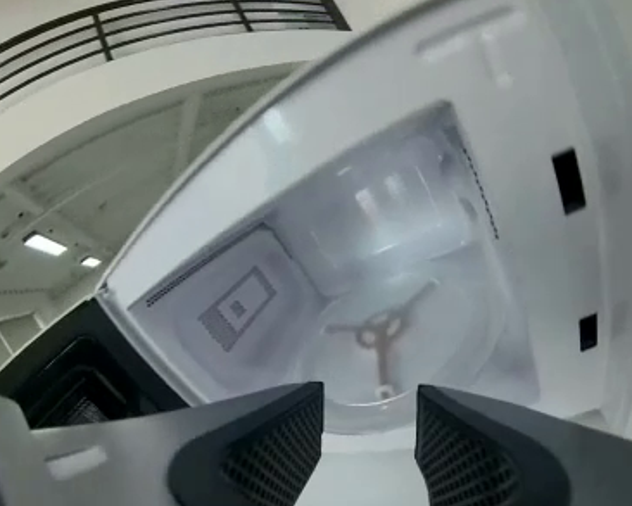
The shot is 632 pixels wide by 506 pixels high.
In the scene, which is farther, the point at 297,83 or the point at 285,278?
the point at 285,278

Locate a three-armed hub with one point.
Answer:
(380, 334)

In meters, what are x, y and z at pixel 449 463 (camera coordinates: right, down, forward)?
(0.040, 0.069, 0.063)

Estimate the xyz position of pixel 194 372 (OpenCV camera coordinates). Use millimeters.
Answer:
(-120, 111, 236)

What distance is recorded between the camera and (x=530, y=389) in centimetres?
12.2

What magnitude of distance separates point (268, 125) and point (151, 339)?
21.6 centimetres

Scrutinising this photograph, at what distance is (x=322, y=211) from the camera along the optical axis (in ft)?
1.351

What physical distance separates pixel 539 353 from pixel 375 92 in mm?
147

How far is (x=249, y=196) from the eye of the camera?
11.6cm

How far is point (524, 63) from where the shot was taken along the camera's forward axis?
5.7cm

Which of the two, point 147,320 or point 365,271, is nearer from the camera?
point 147,320

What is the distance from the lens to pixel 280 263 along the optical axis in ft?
1.406

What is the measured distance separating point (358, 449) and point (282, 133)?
282mm

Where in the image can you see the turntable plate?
[417, 351]

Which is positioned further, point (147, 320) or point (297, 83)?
point (147, 320)

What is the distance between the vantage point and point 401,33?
0.224ft

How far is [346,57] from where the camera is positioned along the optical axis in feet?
0.258

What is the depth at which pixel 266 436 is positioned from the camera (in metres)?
0.066

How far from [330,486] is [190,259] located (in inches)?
9.76
